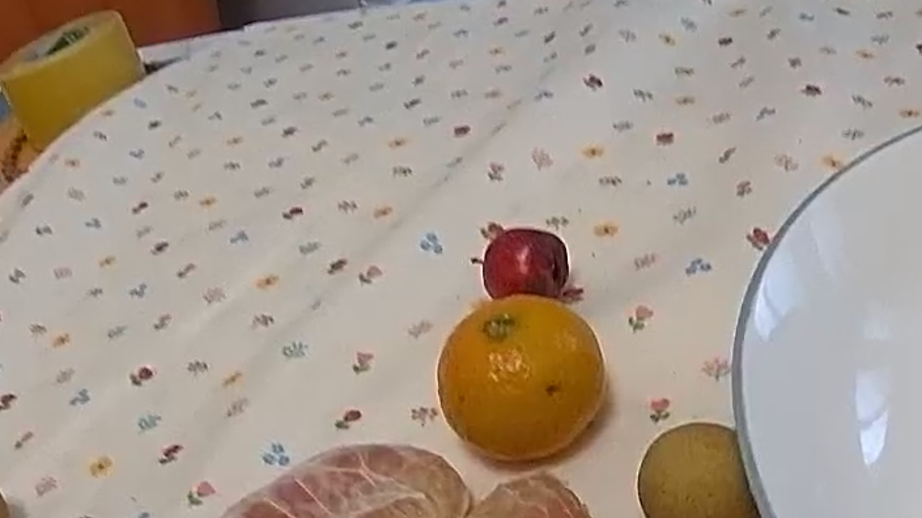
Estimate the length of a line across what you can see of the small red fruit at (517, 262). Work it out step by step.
True size ~ 2.5 cm
Edge pixels: (481, 262), (569, 262)
Apparent size = 569 - 481 = 88 px
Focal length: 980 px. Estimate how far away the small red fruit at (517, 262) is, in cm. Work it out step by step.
Depth = focal length * true size / apparent size = 980 * 2.5 / 88 = 27.8 cm
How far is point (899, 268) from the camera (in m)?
0.209
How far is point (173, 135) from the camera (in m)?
0.455
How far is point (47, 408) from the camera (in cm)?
30.8
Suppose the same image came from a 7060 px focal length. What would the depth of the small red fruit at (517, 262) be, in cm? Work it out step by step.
Depth = focal length * true size / apparent size = 7060 * 2.5 / 88 = 200.6 cm
